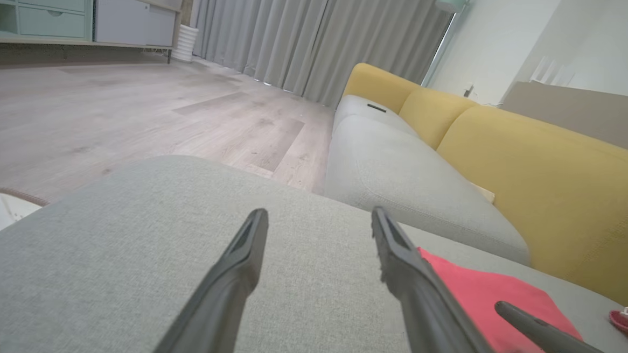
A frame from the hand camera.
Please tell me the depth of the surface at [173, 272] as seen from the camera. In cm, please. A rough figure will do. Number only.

23

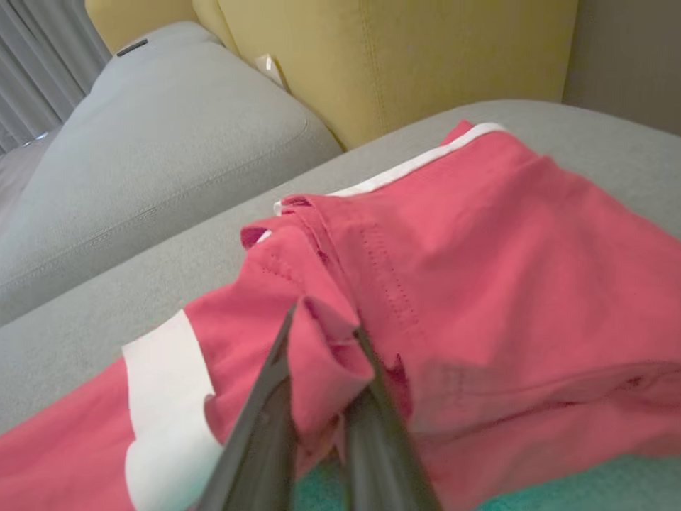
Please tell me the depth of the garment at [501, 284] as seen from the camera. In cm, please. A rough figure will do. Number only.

12

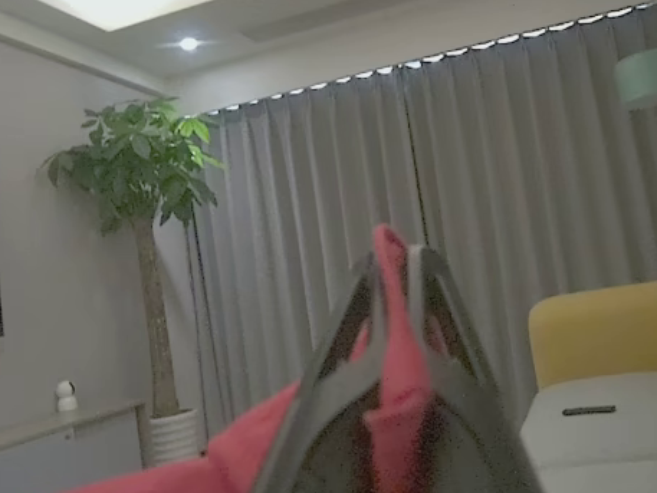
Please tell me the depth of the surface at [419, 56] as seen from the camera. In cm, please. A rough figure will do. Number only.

400

